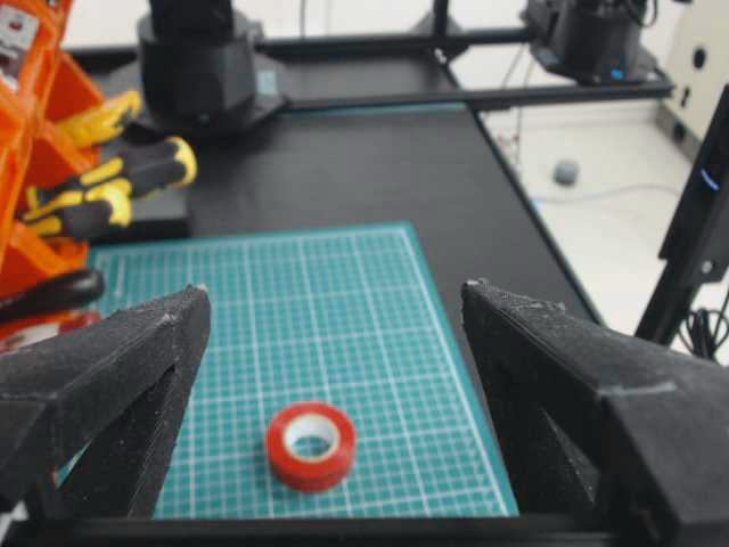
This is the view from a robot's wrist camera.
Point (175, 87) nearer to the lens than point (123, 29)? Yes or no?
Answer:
Yes
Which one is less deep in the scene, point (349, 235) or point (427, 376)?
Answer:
Point (427, 376)
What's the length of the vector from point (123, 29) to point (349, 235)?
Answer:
Roughly 160.9 cm
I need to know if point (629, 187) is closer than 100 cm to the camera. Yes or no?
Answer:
No
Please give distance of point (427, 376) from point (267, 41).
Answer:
Roughly 59.1 cm
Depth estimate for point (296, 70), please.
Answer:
Roughly 95.3 cm
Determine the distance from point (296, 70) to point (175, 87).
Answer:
Roughly 21.0 cm
